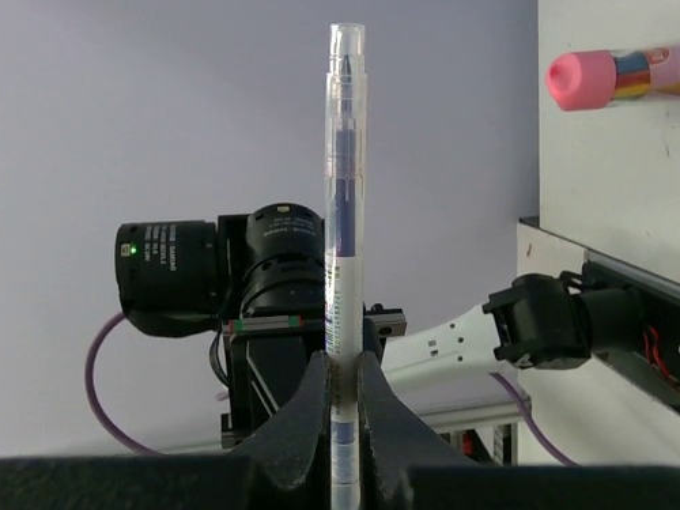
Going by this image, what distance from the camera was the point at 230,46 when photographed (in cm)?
71.0

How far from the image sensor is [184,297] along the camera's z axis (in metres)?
0.298

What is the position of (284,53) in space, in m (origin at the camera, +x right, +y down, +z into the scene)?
(-0.072, -0.262, 0.717)

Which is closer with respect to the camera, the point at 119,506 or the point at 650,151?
the point at 119,506

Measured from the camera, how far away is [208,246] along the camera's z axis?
0.302 m

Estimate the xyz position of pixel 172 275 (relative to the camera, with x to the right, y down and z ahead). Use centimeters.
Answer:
(-9.2, 1.1, 29.5)

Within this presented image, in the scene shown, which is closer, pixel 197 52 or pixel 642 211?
pixel 642 211

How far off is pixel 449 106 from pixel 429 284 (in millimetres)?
256

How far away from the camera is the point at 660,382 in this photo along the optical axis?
20.01 inches

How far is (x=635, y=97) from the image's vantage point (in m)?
0.397

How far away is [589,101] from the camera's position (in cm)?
39.1

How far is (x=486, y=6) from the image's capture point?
2.378 feet

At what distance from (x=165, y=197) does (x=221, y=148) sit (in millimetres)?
102

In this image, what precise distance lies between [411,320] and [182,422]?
38.4 cm

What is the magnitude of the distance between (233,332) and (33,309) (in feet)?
2.213

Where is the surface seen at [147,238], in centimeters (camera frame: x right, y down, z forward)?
(-10.6, -0.9, 29.8)

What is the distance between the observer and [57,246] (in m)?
0.744

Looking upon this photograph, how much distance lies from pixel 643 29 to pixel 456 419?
1.895 feet

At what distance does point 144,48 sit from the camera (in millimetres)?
702

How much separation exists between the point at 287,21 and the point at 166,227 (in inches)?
19.50

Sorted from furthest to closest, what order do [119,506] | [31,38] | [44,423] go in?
[44,423] > [31,38] > [119,506]

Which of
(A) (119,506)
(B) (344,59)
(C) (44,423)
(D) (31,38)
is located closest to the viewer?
(A) (119,506)

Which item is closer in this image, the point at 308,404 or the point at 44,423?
the point at 308,404
